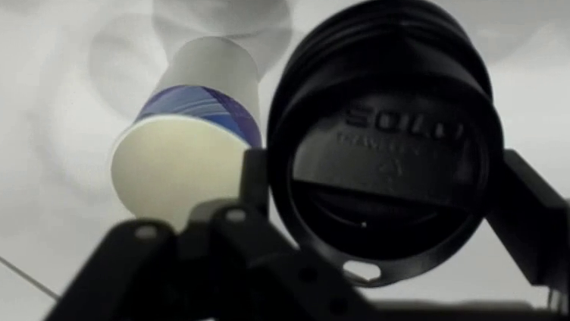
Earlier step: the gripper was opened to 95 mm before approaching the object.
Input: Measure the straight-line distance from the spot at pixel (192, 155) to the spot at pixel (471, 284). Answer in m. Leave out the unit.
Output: 0.293
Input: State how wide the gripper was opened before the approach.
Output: 95 mm
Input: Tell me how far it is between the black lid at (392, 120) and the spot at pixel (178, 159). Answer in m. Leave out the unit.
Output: 0.127
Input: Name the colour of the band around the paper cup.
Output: Blue
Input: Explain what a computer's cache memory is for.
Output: It keeps frequently used data close to the processor so it can be reached faster.
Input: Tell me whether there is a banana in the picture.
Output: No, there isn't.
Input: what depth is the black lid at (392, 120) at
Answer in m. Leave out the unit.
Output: 0.140
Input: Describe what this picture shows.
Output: A dark gripper is around a black plastic lid with raised lettering, next to a paper cup lying on a pale surface.
